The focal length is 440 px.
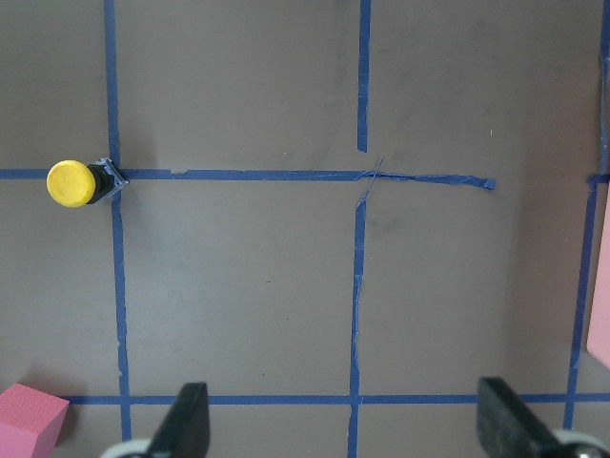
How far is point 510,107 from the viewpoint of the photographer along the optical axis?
1.422ft

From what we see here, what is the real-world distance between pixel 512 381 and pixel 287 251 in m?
0.28

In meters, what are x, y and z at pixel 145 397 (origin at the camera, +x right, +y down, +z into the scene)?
(-0.170, 0.177, 0.468)

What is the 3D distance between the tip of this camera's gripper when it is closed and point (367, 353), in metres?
0.32

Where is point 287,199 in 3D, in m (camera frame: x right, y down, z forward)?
(-0.019, -0.031, 0.441)

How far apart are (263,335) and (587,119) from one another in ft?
1.28

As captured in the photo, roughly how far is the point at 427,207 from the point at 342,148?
104mm

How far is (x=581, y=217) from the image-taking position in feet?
1.48

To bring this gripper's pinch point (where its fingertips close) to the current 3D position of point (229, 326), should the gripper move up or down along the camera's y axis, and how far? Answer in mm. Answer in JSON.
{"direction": "down", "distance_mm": 42}

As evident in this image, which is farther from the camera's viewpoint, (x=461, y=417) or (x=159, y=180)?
(x=461, y=417)

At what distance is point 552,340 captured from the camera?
1.543 ft

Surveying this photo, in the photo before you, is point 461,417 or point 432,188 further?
point 461,417

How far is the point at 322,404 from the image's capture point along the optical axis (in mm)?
474

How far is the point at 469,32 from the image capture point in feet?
1.39

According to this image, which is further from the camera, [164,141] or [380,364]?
[380,364]

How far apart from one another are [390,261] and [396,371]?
4.71 inches

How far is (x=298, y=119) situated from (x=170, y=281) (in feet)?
0.68

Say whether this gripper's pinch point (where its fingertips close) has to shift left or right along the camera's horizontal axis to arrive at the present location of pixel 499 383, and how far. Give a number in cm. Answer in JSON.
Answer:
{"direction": "right", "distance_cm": 4.9}

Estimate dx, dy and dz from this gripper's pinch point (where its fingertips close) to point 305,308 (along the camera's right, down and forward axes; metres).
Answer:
(-0.013, 0.023, 0.297)

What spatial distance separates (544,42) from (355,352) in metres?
0.36

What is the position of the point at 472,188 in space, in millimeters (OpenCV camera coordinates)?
(167, -42, 444)

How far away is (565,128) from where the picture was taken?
438mm

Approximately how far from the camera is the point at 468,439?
0.48m

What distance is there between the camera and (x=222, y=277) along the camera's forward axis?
451 millimetres

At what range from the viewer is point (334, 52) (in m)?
0.42
